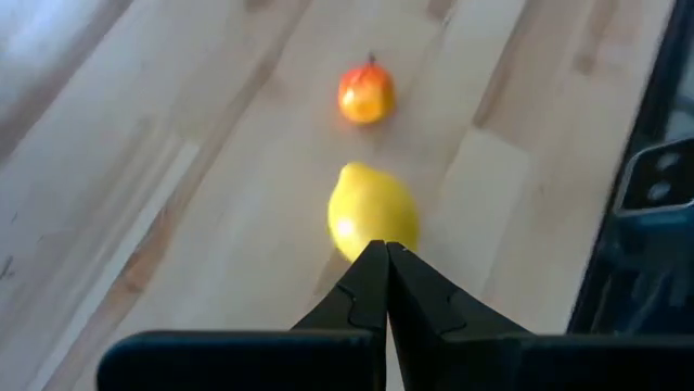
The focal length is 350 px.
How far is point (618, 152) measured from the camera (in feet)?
0.729

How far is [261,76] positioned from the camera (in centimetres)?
21.3

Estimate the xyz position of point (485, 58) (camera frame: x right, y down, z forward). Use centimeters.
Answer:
(8.9, -9.2, 22.9)

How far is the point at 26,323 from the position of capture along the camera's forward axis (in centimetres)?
17.3

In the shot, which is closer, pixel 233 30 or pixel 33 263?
pixel 33 263

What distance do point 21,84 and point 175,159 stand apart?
9.9cm

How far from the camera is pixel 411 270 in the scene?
81 millimetres

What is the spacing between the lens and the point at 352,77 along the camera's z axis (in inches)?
7.54

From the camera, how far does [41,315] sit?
6.86 inches

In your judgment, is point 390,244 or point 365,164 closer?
point 390,244

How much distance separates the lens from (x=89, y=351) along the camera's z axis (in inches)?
6.80

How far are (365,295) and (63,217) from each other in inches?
7.65

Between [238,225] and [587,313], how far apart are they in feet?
0.663

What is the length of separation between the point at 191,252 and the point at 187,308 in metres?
0.029

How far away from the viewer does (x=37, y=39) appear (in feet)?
0.673

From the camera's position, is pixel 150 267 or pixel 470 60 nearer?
pixel 150 267

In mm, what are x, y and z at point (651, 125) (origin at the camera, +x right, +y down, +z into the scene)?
(196, -48, 226)

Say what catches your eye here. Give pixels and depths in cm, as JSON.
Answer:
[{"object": "lemon", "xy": [372, 212], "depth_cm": 16.0}]
